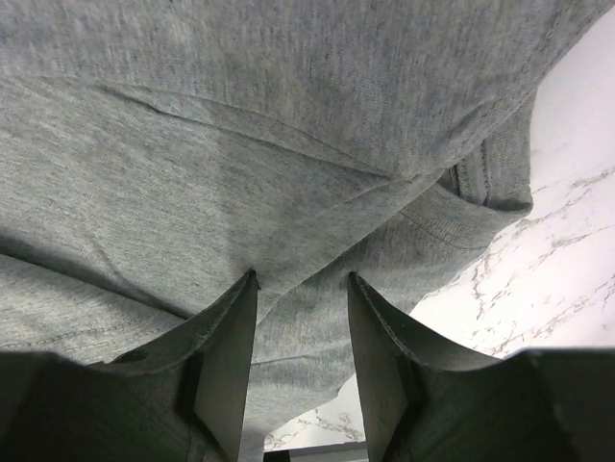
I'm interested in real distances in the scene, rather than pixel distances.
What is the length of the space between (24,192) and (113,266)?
0.036m

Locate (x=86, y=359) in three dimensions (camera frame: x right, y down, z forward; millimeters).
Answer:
(-84, 49, 142)

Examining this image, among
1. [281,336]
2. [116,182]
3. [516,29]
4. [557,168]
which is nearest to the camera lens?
[516,29]

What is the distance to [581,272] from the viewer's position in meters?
0.186

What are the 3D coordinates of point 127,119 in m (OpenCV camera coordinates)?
(-0.049, -0.031, 0.103)

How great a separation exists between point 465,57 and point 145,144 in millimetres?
89

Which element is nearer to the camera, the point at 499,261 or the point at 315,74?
the point at 315,74

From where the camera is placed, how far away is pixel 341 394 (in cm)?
22.9

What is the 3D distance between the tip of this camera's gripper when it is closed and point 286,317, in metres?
0.020

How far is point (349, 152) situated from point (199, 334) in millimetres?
64

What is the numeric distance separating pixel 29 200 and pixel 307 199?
0.086 meters

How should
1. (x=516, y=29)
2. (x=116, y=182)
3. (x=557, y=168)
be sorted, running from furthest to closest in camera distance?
(x=557, y=168), (x=116, y=182), (x=516, y=29)

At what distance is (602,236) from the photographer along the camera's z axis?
6.65 inches

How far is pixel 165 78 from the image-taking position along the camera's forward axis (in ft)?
0.318

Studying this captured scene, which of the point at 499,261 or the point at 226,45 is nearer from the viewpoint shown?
the point at 226,45

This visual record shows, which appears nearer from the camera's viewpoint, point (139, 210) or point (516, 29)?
point (516, 29)

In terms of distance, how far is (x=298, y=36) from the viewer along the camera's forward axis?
95 millimetres

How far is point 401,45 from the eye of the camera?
0.308ft

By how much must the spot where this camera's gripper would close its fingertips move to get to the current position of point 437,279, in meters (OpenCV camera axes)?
(0.054, -0.002, 0.000)

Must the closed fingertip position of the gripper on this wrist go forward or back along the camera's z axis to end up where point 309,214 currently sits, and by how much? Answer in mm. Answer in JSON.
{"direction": "back", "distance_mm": 24}

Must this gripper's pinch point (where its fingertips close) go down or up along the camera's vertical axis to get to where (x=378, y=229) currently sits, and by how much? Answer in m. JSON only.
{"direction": "up", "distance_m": 0.022}

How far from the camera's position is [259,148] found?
115mm

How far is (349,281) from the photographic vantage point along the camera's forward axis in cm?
14.1

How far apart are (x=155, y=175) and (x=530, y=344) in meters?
0.229

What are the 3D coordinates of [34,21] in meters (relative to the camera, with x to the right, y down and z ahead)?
(-0.062, -0.048, 0.086)

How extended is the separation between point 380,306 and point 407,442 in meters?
0.044

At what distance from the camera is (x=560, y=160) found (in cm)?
13.6
